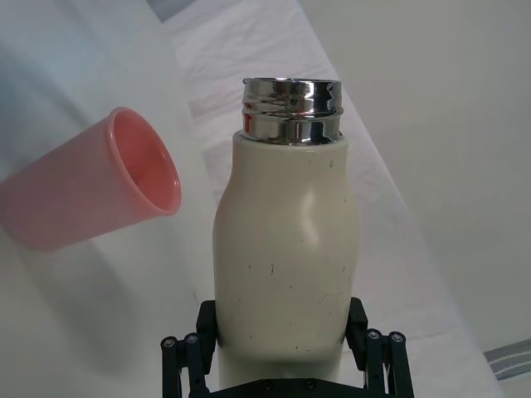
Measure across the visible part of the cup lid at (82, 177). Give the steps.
True size ≈ 5.7 cm
Opposite edges: (71, 139), (100, 235)
Size in pixels = √((100 - 71)² + (235 - 139)²) = 100 px
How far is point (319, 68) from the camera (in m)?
0.689
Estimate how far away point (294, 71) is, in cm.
70.2
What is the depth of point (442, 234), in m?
0.722
